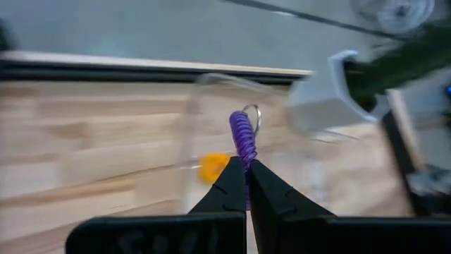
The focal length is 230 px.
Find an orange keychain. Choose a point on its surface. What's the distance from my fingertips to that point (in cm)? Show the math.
Where the fingertips would meet: pixel (248, 168), depth ≈ 11.0 cm
Orange keychain: pixel (215, 161), depth ≈ 37.6 cm
Ahead = object depth - fingertip depth = 37.6 - 11.0 = 26.6 cm
Right of the fingertips ≈ -3.0 cm
Down from the fingertips ≈ 3.5 cm
Total distance = sqrt(ahead^2 + right^2 + down^2) = sqrt(26.6^2 + (-3.0)^2 + 3.5^2) = 27.0 cm
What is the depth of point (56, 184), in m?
0.28
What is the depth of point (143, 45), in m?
1.38
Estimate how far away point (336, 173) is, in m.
0.51
